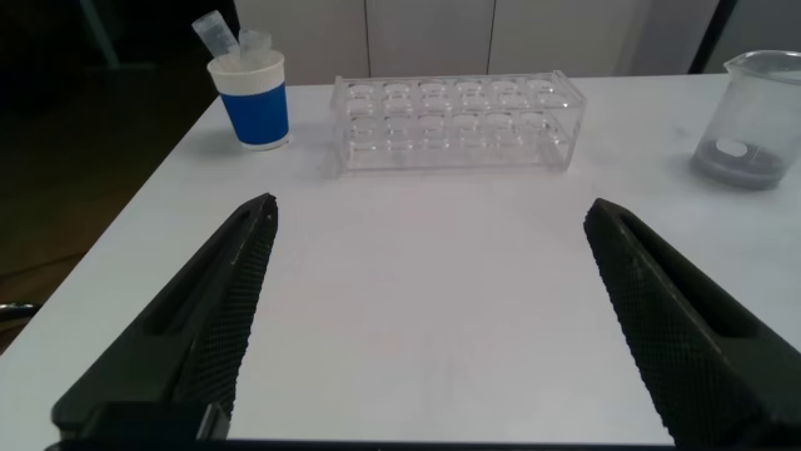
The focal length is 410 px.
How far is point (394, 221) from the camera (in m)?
0.360
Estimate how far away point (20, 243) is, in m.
1.518
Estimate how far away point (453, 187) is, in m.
0.396
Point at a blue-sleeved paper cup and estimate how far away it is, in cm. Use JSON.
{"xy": [252, 89], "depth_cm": 40.8}
